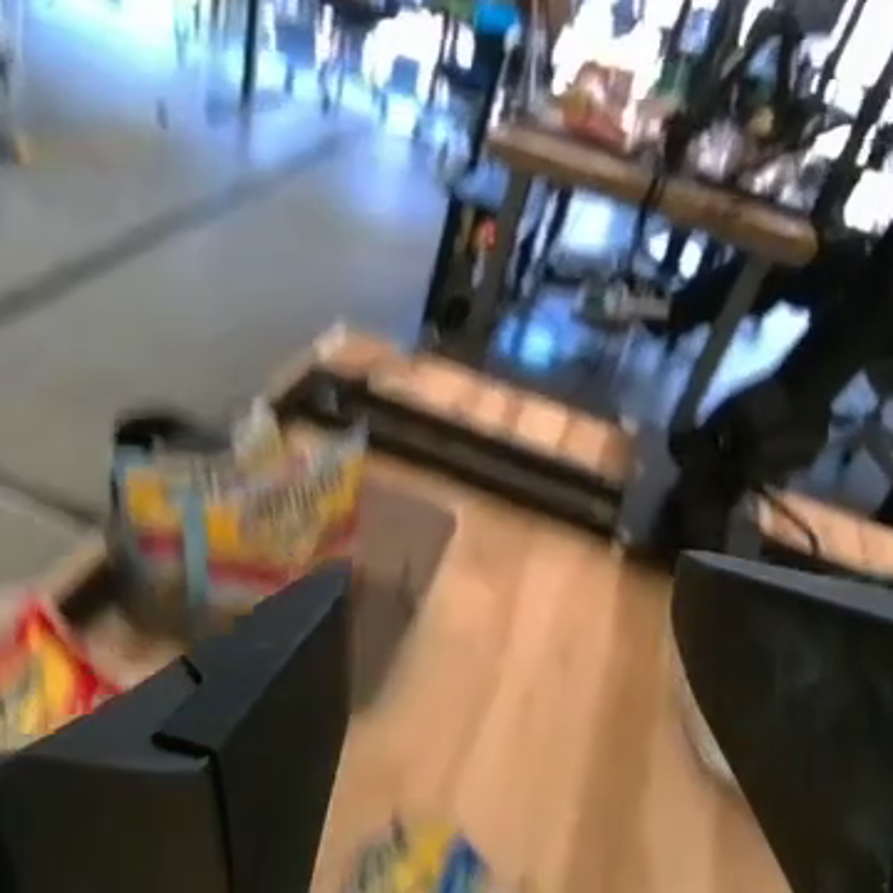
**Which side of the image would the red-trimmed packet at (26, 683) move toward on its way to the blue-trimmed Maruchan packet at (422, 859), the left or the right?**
Right.

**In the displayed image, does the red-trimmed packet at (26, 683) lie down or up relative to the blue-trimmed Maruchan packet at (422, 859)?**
Up.

